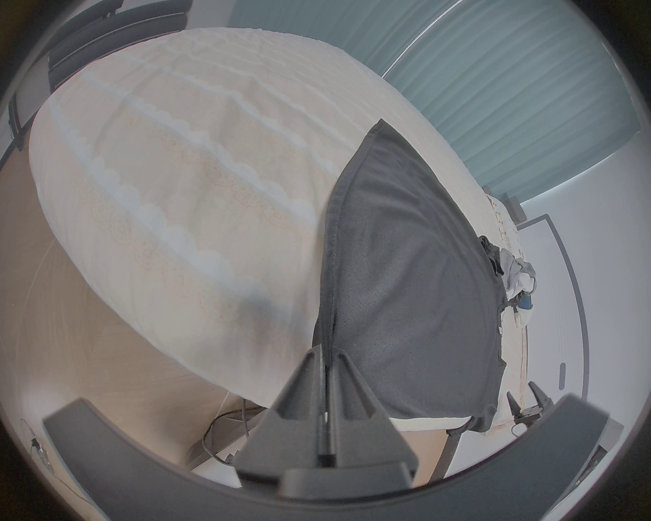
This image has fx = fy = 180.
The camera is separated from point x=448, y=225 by 0.275m.
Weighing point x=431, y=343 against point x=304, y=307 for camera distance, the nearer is point x=304, y=307.
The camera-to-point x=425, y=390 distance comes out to 0.155m.
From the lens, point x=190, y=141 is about 0.108m away.
